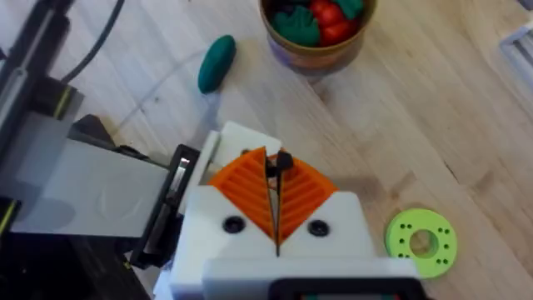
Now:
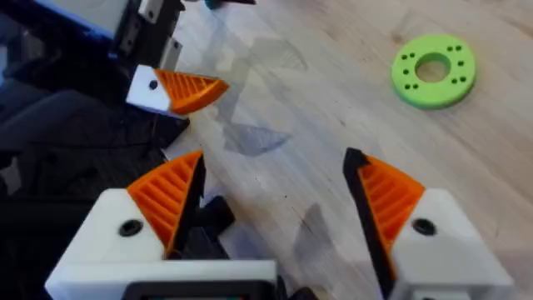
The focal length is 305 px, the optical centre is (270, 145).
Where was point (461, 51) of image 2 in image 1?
[448, 234]
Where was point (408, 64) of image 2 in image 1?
[405, 234]
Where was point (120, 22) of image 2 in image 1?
[147, 225]
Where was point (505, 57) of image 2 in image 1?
[474, 241]
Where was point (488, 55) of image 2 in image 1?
[463, 235]
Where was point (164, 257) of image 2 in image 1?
on the gripper
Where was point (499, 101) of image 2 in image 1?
[463, 278]
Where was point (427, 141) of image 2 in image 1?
out of view
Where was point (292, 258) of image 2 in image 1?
out of view
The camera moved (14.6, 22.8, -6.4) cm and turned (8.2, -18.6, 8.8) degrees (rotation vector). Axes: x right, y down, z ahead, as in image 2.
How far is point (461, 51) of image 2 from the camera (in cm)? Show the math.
Same point in image 1: (448, 234)
Lens distortion: small
Without the rotation = (448, 234) rotated by (-8.2, 18.6, -8.8) degrees = (660, 273)
Parallax in y = 273 - 51 = 222 px
Pixels from centre = 273 - 145 = 128 px
Depth = (focal length · move down - pixels from centre · move ahead) / parallax = (305 · 22.8 - 128 · (-6.4)) / 222 = (6954 - (-819.2)) / 222 = 7773.2 / 222 = 35.0 cm
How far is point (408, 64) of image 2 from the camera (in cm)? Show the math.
Same point in image 1: (405, 234)
Lens distortion: small
Without the rotation = (405, 234) rotated by (-8.2, 18.6, -8.8) degrees = (585, 276)
Parallax in y = 276 - 64 = 212 px
Pixels from centre = 276 - 145 = 131 px
Depth = (focal length · move down - pixels from centre · move ahead) / parallax = (305 · 22.8 - 131 · (-6.4)) / 212 = (6954 - (-838.4)) / 212 = 7792.4 / 212 = 36.8 cm
